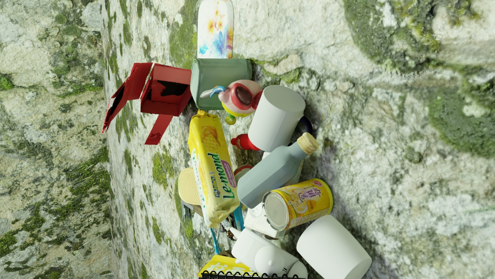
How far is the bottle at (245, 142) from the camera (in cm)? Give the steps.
Edge pixels: (230, 140), (260, 149)
Real size ≈ 7.0 cm
Size in the image = √((260 - 230)² + (149 - 140)²) = 31 px
Focal length ≈ 350 px
Depth = focal length × real size / size in the image = 350 × 7.0 / 31 = 79.0 cm
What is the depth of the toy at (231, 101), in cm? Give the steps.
Edge pixels: (200, 96), (262, 89)
Real size ≈ 12.8 cm
Size in the image = √((262 - 200)² + (96 - 89)²) = 62 px
Depth = focal length × real size / size in the image = 350 × 12.8 / 62 = 72.3 cm
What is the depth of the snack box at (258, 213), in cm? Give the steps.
Edge pixels: (243, 221), (301, 169)
Real size ≈ 14.5 cm
Size in the image = √((301 - 243)² + (221 - 169)²) = 78 px
Depth = focal length × real size / size in the image = 350 × 14.5 / 78 = 65.1 cm
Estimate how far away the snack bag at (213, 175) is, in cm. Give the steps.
Edge pixels: (199, 110), (223, 220)
Real size ≈ 24.9 cm
Size in the image = √((223 - 199)² + (220 - 110)²) = 113 px
Depth = focal length × real size / size in the image = 350 × 24.9 / 113 = 77.1 cm
